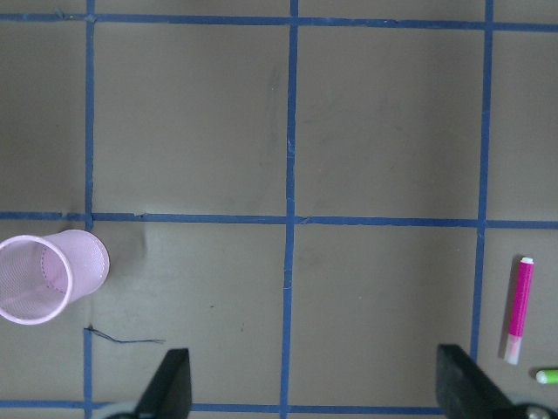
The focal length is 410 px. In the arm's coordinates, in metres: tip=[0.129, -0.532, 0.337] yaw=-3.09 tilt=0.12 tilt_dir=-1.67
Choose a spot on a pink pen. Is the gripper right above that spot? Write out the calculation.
Pink pen: at (526, 265)
Where the gripper would land: (286, 258)
Error right in the picture: about 0.296 m
Error up in the picture: about -0.014 m
Picture right, in the arm's axes = (cos(yaw), sin(yaw)) = (cos(-3.09), sin(-3.09)) = (-0.999, -0.052)
Picture up, in the arm's axes = (-sin(yaw), cos(yaw)) = (0.052, -0.999)
Move = error right * picture right + error up * picture up = 0.296 * (-0.999, -0.052) + (-0.014) * (0.052, -0.999) = (-0.296, -0.001) m
Goal = tip + move = (0.129, -0.532) + (-0.296, -0.001) = (-0.167, -0.533) m
Length of the move = sqrt((-0.296)^2 + (-0.001)^2) = 0.296 m
Lined up (within 0.02 m)? 0.296 >= 0.02, so no
